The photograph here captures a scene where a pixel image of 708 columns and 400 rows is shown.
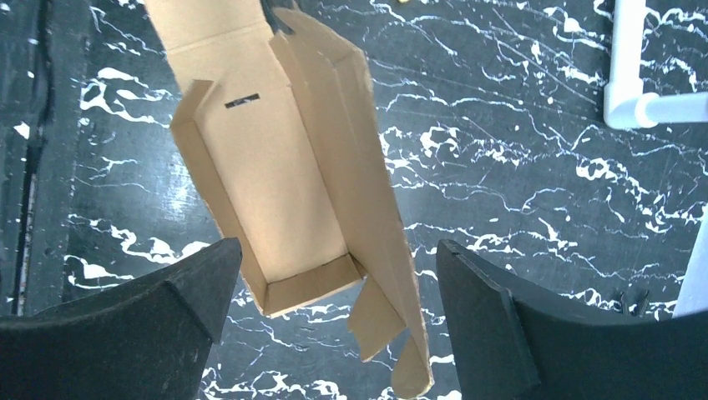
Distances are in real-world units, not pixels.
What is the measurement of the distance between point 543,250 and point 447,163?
160 millimetres

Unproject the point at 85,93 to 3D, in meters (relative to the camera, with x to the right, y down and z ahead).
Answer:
(-0.232, -0.095, 0.308)

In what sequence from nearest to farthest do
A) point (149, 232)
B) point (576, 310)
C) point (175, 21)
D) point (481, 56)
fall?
point (576, 310)
point (175, 21)
point (149, 232)
point (481, 56)

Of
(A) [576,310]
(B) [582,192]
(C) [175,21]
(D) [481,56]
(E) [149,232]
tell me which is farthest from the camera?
(B) [582,192]

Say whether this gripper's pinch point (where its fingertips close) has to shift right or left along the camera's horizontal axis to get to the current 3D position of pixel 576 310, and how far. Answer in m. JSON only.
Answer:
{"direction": "right", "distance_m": 0.053}

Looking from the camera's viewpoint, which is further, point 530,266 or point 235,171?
point 530,266

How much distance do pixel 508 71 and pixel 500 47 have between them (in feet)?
0.084

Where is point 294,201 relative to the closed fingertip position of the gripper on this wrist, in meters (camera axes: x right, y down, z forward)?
(-0.049, -0.020, 0.191)

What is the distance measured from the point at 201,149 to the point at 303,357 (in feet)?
0.772

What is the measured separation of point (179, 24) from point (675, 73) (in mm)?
530

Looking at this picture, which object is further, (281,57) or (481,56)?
(481,56)

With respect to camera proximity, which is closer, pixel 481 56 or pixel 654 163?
pixel 481 56

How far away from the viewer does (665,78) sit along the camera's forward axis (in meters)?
0.412

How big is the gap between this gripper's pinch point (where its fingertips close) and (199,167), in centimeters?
19.1

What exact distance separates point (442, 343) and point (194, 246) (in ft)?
0.940

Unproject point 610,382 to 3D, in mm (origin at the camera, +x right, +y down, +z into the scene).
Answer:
(39, 27, 55)

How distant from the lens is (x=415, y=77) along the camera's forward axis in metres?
0.359

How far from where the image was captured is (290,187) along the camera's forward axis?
0.337 metres

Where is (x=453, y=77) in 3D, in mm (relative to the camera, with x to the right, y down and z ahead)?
(101, -129, 366)

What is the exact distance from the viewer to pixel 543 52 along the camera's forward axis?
0.380 meters

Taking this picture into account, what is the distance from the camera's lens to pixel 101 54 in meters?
0.306

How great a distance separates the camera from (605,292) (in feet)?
1.455

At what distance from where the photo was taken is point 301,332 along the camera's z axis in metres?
0.377

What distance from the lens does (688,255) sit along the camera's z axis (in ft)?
1.508

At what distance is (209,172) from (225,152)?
0.085ft

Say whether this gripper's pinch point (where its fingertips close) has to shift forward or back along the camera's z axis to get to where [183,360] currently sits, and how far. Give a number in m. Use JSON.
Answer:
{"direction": "back", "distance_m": 0.050}

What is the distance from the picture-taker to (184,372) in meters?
0.101
